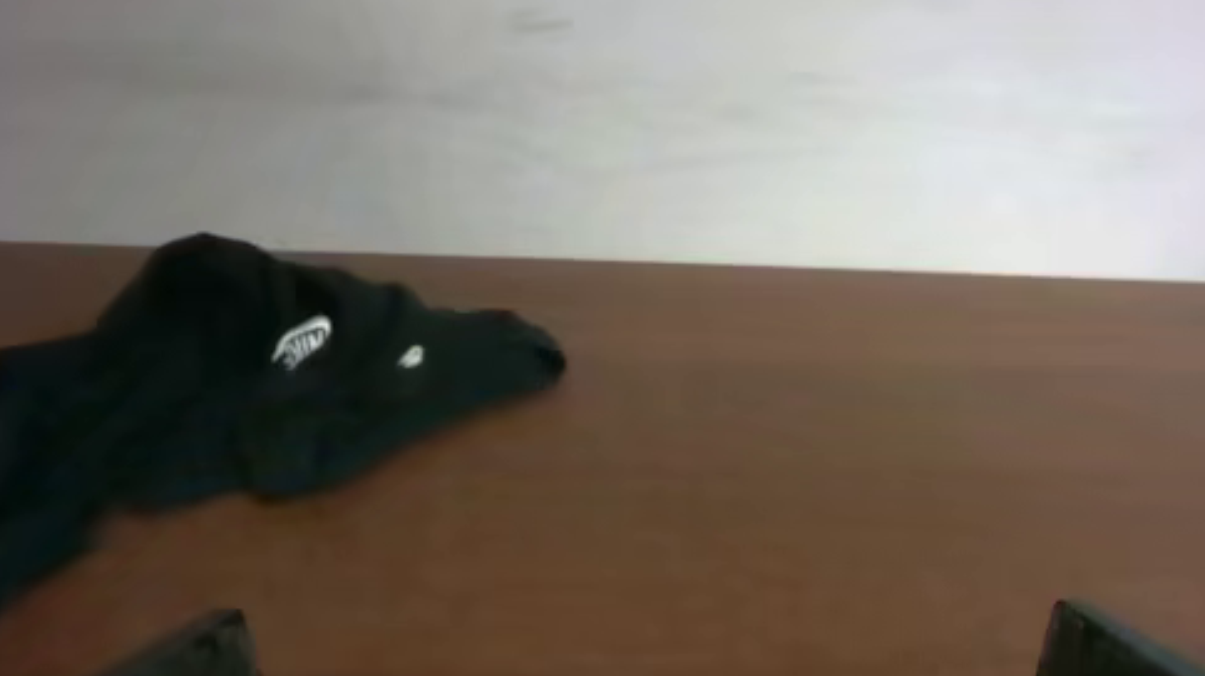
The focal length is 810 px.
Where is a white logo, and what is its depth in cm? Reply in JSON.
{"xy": [301, 339], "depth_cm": 42.6}
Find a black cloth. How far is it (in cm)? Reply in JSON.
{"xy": [152, 411], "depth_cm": 37.6}
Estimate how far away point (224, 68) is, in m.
0.543
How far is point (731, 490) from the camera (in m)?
0.386
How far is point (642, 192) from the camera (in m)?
0.599
